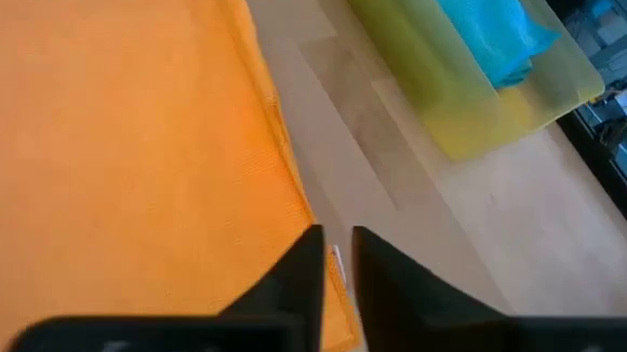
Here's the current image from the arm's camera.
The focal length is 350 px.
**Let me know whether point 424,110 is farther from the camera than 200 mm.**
yes

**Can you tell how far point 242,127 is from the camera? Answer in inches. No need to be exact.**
9

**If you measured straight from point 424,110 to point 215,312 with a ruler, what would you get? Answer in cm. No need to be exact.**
23

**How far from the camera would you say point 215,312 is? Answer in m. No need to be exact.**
0.18

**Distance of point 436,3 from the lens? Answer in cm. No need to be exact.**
27

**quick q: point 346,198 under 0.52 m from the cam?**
yes

